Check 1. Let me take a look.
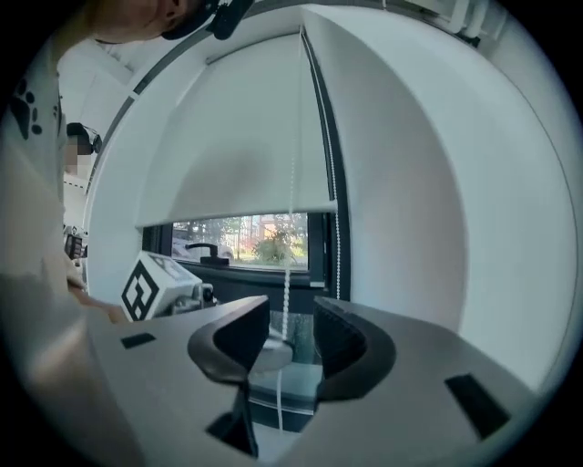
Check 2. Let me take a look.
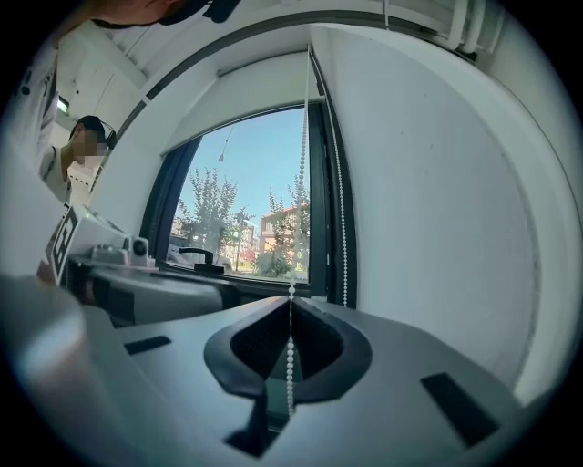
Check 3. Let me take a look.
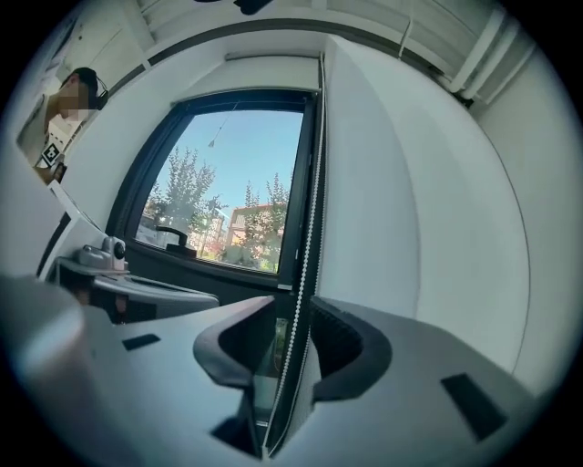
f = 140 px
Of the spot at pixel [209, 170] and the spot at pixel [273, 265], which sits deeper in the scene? the spot at pixel [209, 170]
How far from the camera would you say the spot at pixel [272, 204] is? 15.5 inches
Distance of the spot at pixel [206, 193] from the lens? 15.7 inches
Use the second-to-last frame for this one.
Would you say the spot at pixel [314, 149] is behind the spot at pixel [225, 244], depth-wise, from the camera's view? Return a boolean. false
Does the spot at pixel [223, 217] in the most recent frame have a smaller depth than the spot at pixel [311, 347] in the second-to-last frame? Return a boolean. false
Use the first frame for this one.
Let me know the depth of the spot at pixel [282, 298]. 12.2 inches
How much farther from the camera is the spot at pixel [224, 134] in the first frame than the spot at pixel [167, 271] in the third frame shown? 1.8 inches
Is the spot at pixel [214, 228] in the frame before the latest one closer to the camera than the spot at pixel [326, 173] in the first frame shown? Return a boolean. false
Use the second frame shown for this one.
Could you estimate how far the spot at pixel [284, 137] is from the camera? 16.8 inches
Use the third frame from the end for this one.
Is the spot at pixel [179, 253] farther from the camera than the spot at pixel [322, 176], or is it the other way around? the spot at pixel [179, 253]
